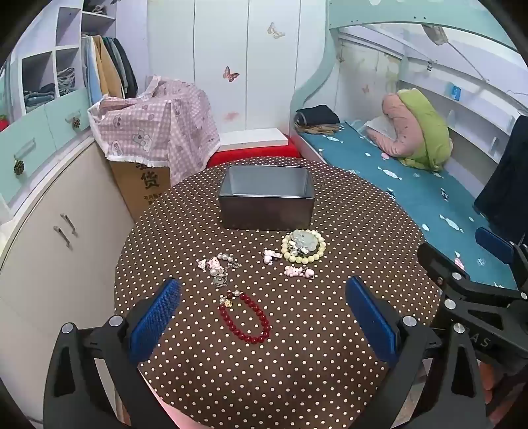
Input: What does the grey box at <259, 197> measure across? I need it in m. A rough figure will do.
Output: 0.14 metres.
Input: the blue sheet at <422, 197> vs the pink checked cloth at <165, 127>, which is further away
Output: The blue sheet.
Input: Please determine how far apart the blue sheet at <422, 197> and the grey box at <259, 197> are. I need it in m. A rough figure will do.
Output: 1.12 metres.
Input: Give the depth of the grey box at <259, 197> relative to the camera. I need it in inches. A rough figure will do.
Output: 12 inches.
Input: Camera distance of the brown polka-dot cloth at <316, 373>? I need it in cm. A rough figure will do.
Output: 18 centimetres.
